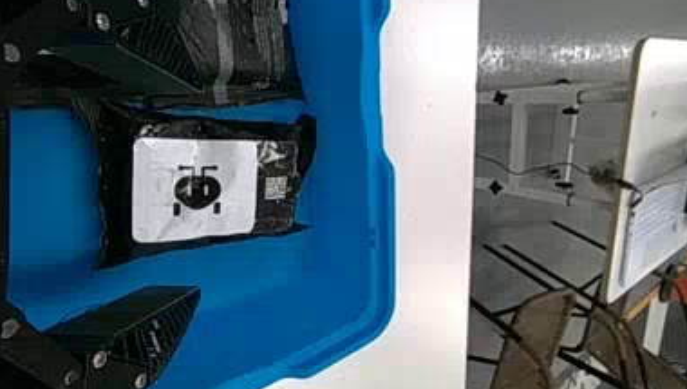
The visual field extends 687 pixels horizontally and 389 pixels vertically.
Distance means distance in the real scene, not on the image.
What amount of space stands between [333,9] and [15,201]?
7.72 inches

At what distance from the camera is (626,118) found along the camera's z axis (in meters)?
0.826

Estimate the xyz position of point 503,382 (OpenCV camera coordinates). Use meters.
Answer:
(0.551, 0.649, 1.353)

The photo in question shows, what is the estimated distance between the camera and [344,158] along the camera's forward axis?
25.3 cm

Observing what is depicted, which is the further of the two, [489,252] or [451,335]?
[489,252]

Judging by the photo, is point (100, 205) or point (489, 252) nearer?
point (100, 205)

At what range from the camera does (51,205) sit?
0.655ft

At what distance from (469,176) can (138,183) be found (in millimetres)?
323

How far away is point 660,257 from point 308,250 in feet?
3.974

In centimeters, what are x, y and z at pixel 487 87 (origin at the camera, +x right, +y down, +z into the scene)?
(61.6, -45.8, 167.5)

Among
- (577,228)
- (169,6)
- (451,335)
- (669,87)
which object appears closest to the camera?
(169,6)

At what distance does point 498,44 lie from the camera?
1.657m

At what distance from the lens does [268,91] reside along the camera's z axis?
241mm

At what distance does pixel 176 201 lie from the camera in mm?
214

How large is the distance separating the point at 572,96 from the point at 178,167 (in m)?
1.053

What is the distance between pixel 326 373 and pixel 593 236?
282.4 cm

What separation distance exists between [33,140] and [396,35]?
0.847 ft

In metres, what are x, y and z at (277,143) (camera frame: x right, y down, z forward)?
(-0.040, -0.031, 0.239)

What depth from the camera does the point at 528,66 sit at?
5.936ft

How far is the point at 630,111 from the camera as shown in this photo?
0.817 meters

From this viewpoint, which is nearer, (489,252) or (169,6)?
(169,6)

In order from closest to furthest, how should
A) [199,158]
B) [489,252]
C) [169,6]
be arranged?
[169,6], [199,158], [489,252]

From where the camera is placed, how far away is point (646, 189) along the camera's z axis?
860mm
